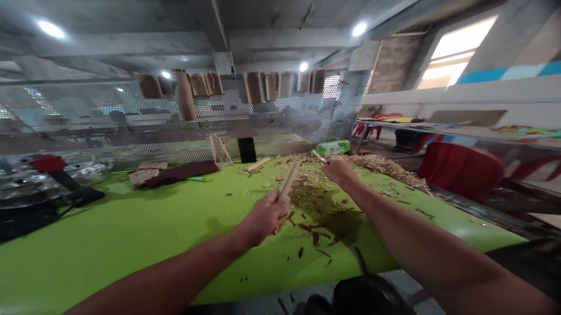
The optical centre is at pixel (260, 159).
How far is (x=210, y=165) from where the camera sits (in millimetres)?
719

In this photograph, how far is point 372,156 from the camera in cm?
64.6

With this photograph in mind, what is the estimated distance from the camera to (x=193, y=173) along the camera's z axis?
2.089 feet

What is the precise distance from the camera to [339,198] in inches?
16.56

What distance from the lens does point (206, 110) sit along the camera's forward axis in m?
5.929

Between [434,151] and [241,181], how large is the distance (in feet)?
4.518

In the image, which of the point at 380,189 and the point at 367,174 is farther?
the point at 367,174

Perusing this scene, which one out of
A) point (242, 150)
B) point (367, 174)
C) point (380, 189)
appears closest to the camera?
point (380, 189)

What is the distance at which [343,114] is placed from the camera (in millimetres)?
705

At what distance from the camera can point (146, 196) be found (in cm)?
48.3

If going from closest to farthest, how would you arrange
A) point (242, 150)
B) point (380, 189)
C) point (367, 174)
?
point (380, 189), point (367, 174), point (242, 150)

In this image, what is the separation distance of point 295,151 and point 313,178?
1.161 feet

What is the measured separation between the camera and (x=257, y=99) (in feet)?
1.939

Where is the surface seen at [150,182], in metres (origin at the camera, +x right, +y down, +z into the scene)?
(-0.444, 0.121, 0.560)

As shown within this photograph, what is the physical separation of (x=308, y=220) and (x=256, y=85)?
0.653 m

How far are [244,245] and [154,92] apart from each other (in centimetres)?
69.1

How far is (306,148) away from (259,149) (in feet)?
0.983

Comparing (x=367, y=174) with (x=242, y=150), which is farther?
(x=242, y=150)

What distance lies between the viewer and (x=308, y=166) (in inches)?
25.42

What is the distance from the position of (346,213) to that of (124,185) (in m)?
0.815

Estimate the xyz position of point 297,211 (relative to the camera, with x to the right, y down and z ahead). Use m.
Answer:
(0.100, 0.187, 0.375)

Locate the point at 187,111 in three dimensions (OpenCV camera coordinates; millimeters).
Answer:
(-288, -251, 545)
